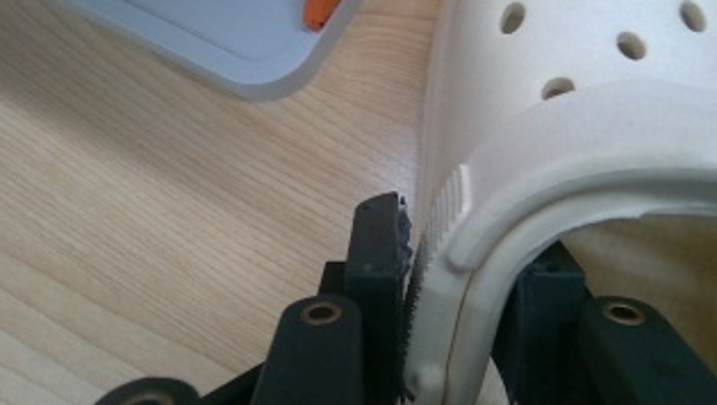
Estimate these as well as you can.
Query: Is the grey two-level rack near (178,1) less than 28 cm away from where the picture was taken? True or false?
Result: True
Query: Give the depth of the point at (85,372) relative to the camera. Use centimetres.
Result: Approx. 16.8 cm
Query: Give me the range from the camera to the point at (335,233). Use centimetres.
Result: Approx. 16.9 cm
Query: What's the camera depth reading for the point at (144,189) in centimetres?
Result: Approx. 18.3 cm
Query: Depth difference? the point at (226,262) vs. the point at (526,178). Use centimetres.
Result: Approx. 10.3 cm
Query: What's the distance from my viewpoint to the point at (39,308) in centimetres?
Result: Approx. 17.6 cm
